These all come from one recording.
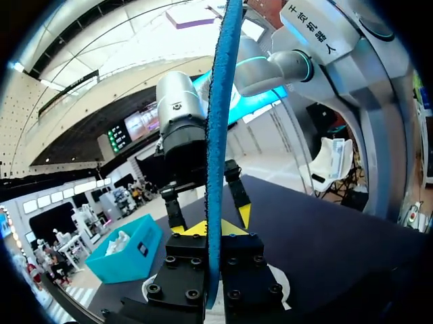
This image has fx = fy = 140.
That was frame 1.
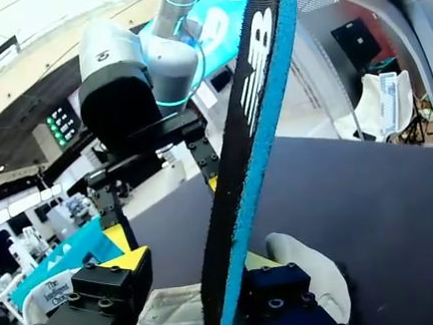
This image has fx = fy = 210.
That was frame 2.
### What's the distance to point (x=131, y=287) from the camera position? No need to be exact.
About 8 cm.

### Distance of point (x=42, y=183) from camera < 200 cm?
No.

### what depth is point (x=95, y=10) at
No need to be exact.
About 372 cm.

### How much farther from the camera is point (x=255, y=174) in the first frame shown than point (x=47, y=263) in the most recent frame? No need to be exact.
279 cm.

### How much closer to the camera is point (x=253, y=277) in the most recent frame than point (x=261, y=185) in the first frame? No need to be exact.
65 cm.

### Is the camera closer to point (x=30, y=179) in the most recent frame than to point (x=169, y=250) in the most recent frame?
No.

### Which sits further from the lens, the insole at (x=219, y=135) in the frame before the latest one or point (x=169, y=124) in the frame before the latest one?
Point (x=169, y=124) in the frame before the latest one.

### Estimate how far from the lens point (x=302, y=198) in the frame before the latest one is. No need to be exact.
About 42 cm.

